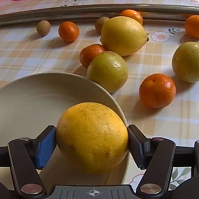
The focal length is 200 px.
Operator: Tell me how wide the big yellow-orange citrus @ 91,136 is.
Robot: Somewhere near 4.2 cm.
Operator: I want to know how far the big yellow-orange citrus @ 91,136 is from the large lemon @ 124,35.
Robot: Just about 16.9 cm.
